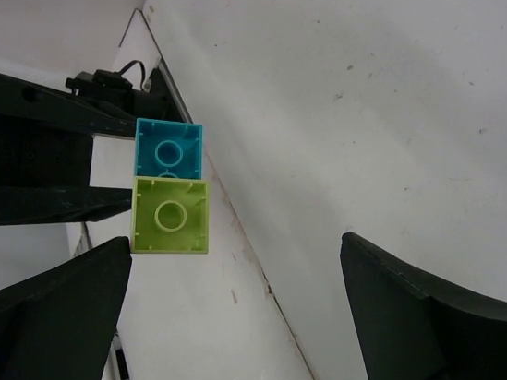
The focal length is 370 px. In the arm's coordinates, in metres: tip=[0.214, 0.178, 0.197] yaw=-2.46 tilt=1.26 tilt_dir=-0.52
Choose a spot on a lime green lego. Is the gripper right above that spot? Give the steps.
Lime green lego: pixel (169, 207)
Spot straight below the gripper: (425, 253)
Offset right in the picture ≈ -0.022 m
Offset up in the picture ≈ 0.015 m
Picture right, in the arm's axes = (cos(yaw), sin(yaw)) = (cos(-2.46), sin(-2.46)) = (-0.777, -0.630)
Picture up, in the arm's axes = (-sin(yaw), cos(yaw)) = (0.630, -0.777)
Move = offset right × picture right + offset up × picture up = -0.022 × (-0.777, -0.630) + 0.015 × (0.630, -0.777) = (0.027, 0.002) m
Target = tip + move = (0.214, 0.178) + (0.027, 0.002) = (0.241, 0.180) m
Distance to move = √(0.027² + 0.002²) = 0.027 m
Lined up (within 0.02 m)? 0.027 ≥ 0.02, so no
